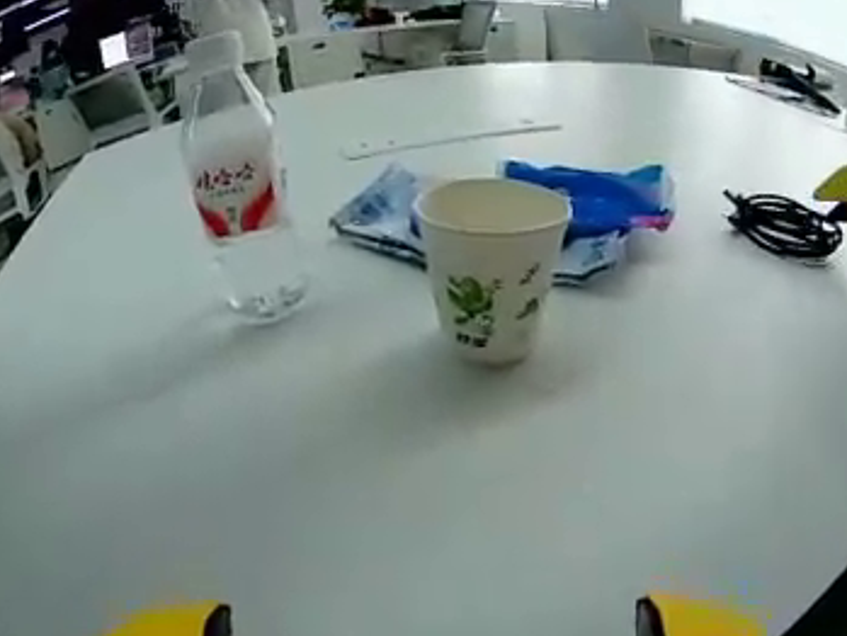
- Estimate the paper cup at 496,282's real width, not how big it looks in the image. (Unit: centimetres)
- 5.8 centimetres.
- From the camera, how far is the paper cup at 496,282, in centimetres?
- 22.6 centimetres.
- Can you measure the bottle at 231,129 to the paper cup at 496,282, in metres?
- 0.157 metres.
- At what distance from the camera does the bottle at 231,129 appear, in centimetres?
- 22.7 centimetres.
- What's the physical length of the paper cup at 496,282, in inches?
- 3.8 inches.
